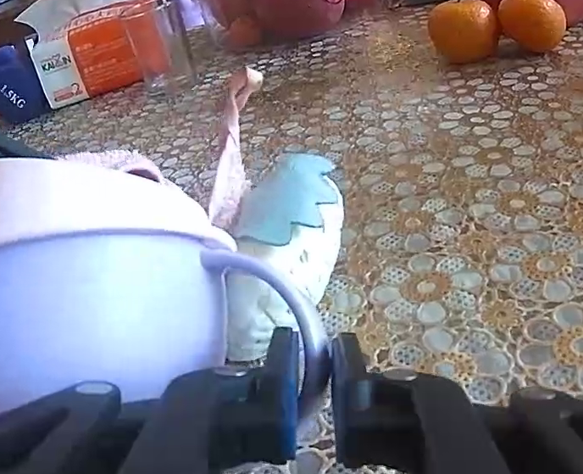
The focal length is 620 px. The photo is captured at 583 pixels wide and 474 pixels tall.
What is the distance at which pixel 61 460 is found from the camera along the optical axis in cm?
7.0

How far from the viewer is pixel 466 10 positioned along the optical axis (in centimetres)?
41.1

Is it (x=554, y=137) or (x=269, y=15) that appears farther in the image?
(x=269, y=15)

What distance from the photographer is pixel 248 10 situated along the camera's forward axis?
57.5cm

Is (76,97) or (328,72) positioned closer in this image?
(328,72)

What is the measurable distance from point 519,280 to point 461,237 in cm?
3.9

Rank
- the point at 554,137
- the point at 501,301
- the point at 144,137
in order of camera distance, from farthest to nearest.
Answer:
1. the point at 144,137
2. the point at 554,137
3. the point at 501,301

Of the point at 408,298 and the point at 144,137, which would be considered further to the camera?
the point at 144,137

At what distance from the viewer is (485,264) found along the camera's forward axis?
9.87 inches

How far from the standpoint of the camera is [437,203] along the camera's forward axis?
29.7cm

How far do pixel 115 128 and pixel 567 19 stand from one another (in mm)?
374

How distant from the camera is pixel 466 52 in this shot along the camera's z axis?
0.420 meters

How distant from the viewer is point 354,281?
0.866 ft

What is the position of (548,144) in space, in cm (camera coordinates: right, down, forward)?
(13.6, -4.8, 31.3)

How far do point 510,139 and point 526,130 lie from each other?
0.54 inches

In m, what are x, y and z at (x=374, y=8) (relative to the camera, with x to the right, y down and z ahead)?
(0.082, -0.229, 0.604)

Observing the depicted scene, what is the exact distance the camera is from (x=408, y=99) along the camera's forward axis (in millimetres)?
402

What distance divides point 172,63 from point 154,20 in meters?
0.041

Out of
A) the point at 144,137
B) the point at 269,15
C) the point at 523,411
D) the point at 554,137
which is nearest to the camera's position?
the point at 523,411

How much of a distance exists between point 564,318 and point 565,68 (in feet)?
0.783

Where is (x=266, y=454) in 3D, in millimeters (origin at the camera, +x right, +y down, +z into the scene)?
(-4, 34, 94)

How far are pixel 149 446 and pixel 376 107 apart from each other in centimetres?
35.6

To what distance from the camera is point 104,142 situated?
0.483 m
